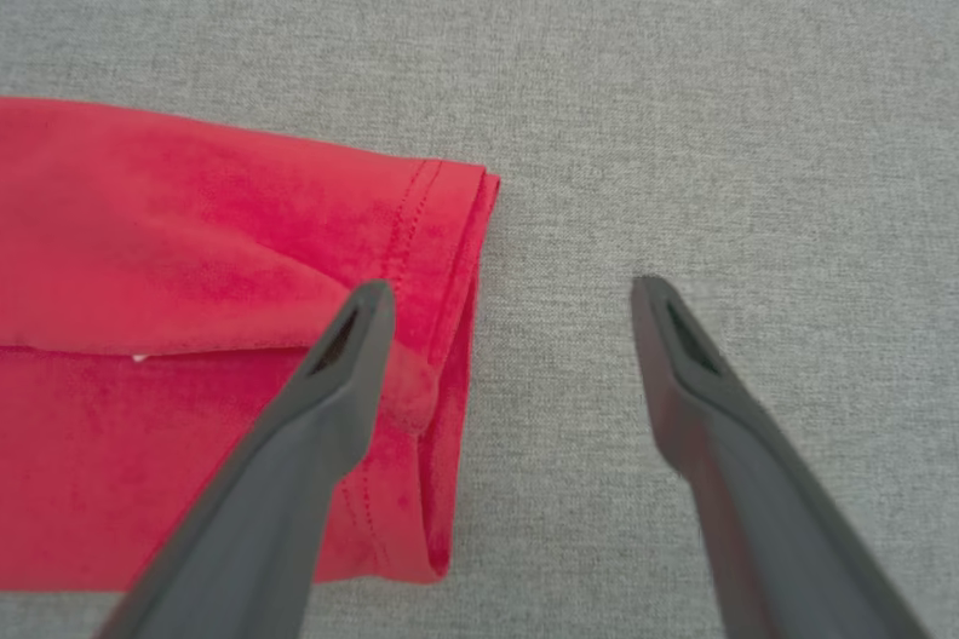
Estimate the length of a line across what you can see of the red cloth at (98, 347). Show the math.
True size ≈ 12.5 cm
Endpoints: (93, 588), (105, 107)
Size in pixels = √((105 − 93)² + (588 − 107)²) = 481 px
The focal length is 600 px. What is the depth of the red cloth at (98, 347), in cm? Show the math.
Distance from the camera = focal length × true size / size in pixels = 600 × 12.5 / 481 = 15.6 cm
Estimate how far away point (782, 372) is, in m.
0.18
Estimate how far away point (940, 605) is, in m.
0.17
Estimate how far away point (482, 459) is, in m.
0.17
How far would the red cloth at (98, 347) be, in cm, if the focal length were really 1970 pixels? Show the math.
Distance from the camera = focal length × true size / size in pixels = 1970 × 12.5 / 481 = 51.2 cm
